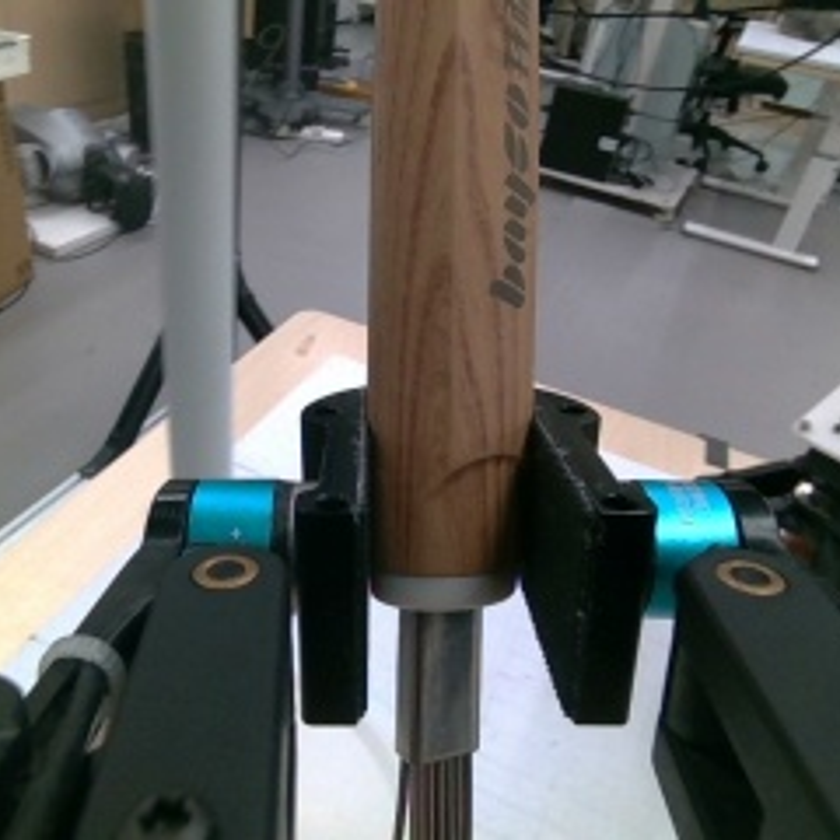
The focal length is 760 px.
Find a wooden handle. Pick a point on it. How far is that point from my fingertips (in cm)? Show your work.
Where the fingertips would meet: at (436, 470), depth ≈ 11.4 cm
Wooden handle: at (456, 138), depth ≈ 8.9 cm
Forward = object depth − fingertip depth = 8.9 − 11.4 = -2.5 cm
Right of the fingertips ≈ 0.0 cm
Down from the fingertips ≈ -4.0 cm
Total distance = √(forward² + right² + down²) = √((-2.5)² + 0.0² + (-4.0)²) = 4.7 cm
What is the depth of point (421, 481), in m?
0.094
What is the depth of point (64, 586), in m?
0.493
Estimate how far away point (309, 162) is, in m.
3.170
